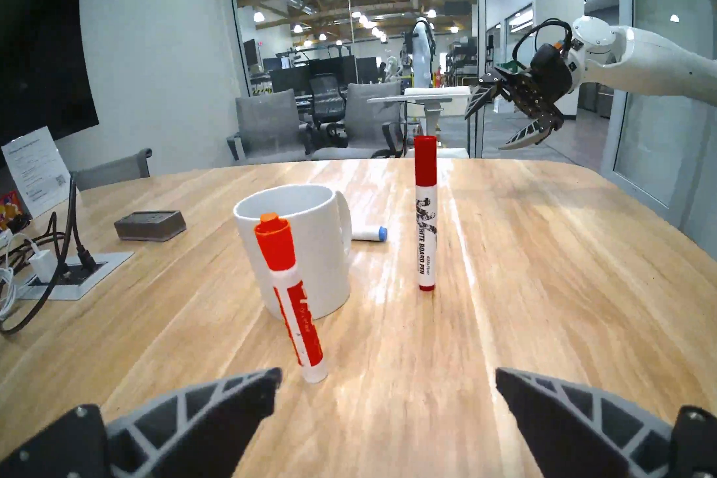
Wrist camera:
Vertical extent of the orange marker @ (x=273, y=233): 114 millimetres
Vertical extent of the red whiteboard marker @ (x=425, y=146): 133 millimetres
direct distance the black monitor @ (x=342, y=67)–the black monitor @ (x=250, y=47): 1345 millimetres
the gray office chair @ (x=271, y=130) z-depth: 2232 millimetres
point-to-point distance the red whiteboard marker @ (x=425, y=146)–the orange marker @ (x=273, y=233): 136 millimetres
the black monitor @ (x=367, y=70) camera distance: 4164 millimetres
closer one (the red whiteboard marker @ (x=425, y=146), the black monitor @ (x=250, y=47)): The red whiteboard marker
